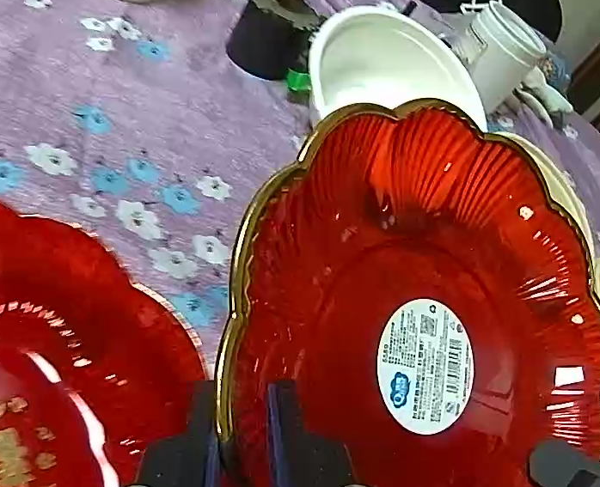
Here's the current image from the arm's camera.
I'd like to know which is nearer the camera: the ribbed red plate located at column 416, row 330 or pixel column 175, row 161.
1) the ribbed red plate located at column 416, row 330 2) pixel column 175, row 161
1) the ribbed red plate located at column 416, row 330
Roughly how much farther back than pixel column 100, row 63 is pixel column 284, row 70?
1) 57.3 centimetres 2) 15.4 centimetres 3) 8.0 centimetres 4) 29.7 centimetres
3) 8.0 centimetres
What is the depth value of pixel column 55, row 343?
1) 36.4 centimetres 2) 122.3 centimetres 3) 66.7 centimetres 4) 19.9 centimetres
4) 19.9 centimetres
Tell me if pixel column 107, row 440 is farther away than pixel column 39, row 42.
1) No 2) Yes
1) No
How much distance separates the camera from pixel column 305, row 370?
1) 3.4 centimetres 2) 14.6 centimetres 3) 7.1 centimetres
2) 14.6 centimetres
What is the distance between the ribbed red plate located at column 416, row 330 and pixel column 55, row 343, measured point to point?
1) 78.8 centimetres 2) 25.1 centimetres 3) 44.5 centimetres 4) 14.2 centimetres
4) 14.2 centimetres
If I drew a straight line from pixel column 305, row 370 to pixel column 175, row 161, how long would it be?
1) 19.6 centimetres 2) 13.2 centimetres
1) 19.6 centimetres
